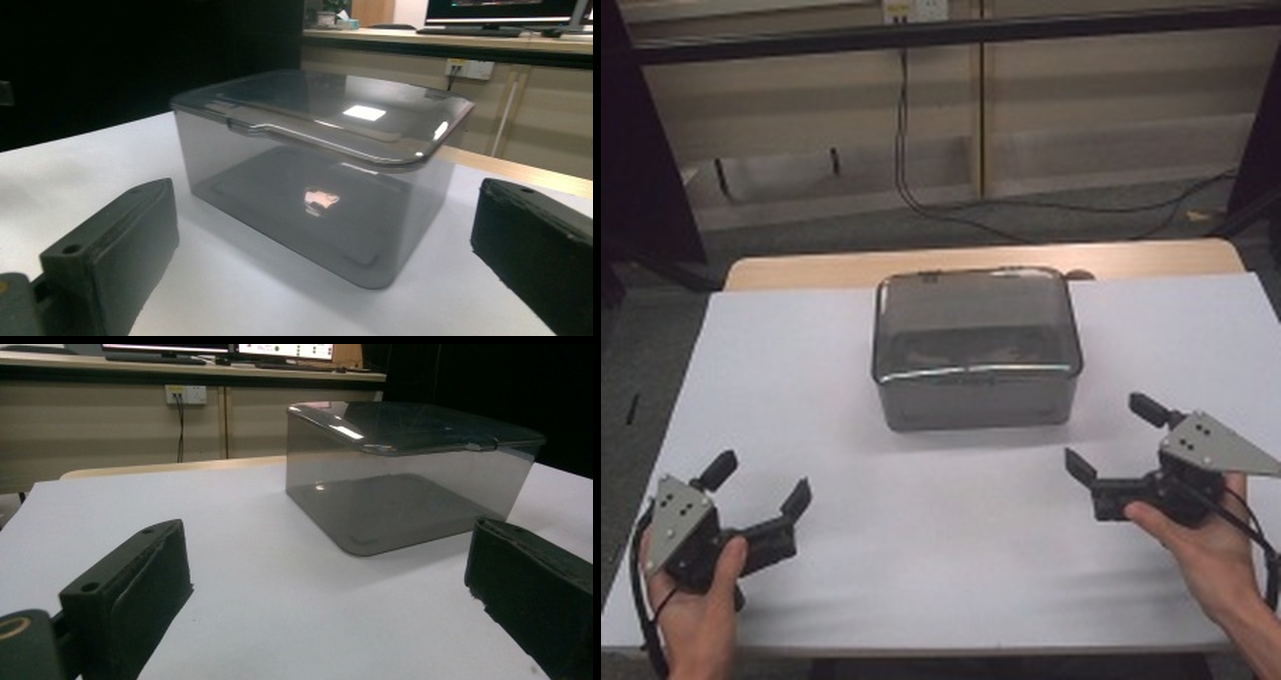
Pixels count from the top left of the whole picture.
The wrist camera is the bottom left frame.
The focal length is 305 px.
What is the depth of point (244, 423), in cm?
153.9
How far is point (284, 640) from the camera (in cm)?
18.9
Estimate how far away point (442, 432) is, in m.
0.263
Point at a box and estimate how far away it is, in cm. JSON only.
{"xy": [407, 477], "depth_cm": 24.5}
